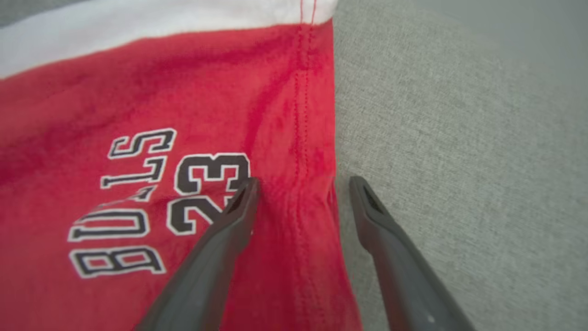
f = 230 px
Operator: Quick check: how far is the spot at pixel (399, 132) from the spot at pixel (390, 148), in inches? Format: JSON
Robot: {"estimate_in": 0.4}
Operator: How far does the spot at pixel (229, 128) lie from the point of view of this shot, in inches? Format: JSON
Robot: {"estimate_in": 4.3}
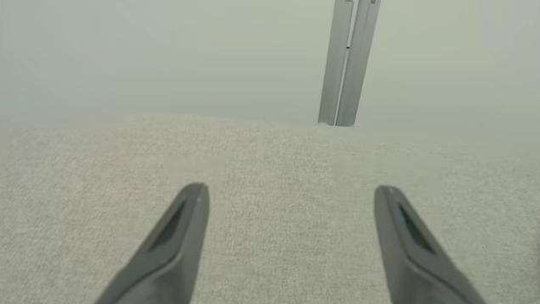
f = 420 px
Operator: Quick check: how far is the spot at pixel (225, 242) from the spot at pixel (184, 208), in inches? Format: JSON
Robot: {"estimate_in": 7.5}
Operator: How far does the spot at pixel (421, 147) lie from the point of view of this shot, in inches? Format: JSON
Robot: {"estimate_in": 17.2}
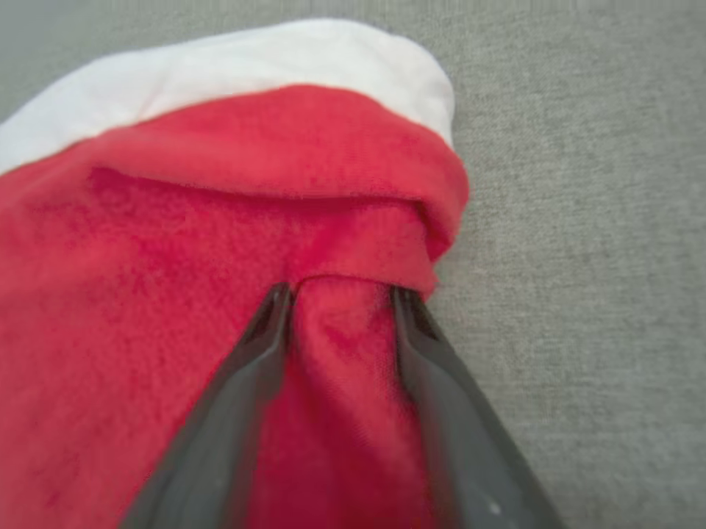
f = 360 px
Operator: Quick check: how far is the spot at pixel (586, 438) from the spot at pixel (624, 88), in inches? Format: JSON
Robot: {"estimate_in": 3.9}
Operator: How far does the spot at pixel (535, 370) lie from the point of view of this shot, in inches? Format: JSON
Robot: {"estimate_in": 3.7}
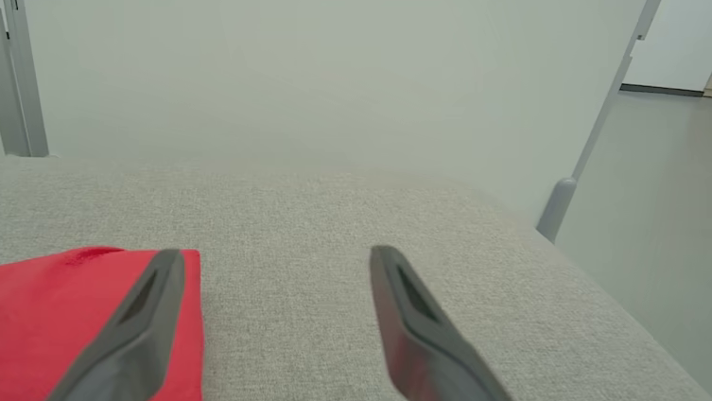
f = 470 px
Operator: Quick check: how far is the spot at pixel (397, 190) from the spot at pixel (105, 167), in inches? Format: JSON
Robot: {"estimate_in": 11.5}
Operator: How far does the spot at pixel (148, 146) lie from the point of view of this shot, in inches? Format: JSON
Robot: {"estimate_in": 28.9}
